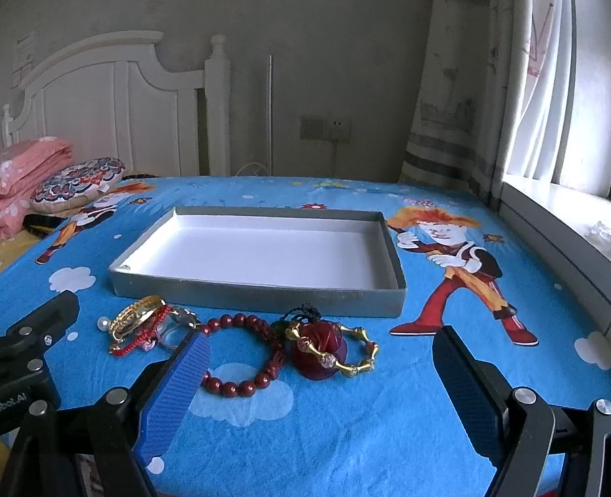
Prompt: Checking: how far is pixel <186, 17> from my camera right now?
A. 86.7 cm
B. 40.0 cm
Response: A. 86.7 cm

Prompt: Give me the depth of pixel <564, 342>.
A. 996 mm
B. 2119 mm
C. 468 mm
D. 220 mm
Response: D. 220 mm

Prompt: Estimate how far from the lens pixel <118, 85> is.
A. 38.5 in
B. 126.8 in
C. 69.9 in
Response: A. 38.5 in

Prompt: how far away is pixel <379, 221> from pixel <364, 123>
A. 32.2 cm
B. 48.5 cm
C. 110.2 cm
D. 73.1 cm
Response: D. 73.1 cm

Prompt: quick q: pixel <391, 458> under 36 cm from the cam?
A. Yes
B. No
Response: A. Yes

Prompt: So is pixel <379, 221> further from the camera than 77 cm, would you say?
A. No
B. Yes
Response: A. No

